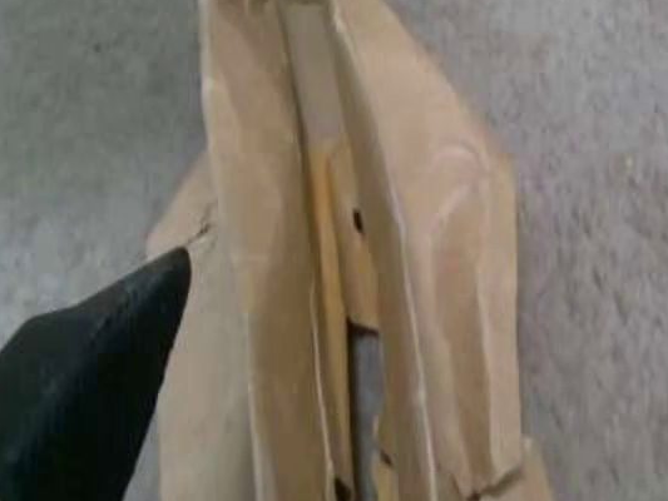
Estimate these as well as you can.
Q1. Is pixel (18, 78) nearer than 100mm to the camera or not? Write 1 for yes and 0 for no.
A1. 0

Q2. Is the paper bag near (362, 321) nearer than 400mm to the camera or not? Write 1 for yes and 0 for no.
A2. 1

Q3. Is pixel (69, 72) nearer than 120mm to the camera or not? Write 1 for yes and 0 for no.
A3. 0

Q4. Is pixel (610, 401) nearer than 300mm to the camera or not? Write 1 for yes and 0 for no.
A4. 1

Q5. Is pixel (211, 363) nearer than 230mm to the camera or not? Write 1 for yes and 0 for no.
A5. 1

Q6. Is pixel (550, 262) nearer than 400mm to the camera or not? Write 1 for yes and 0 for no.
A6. 1

